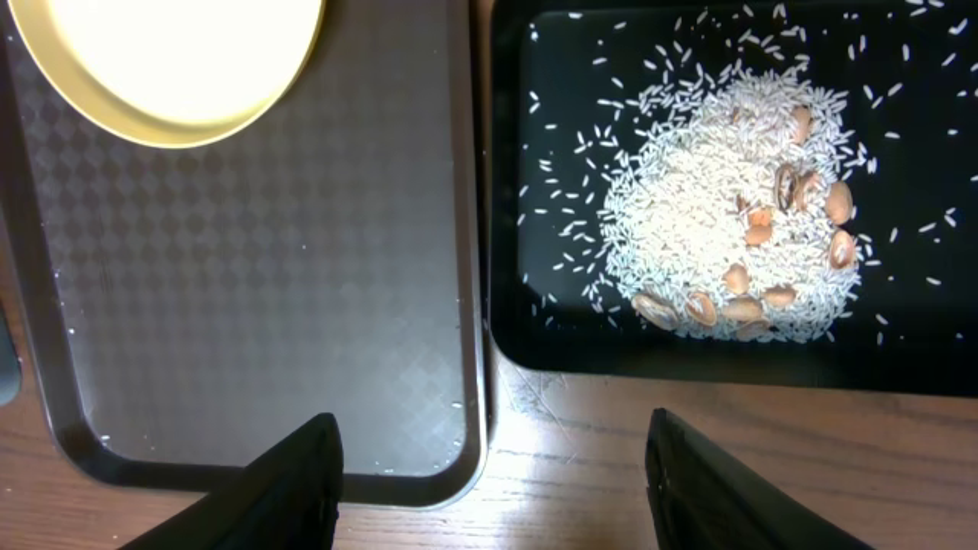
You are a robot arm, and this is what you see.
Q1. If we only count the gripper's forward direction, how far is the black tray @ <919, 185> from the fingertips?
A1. ~163 mm

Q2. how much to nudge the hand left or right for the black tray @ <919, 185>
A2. 209 mm to the right

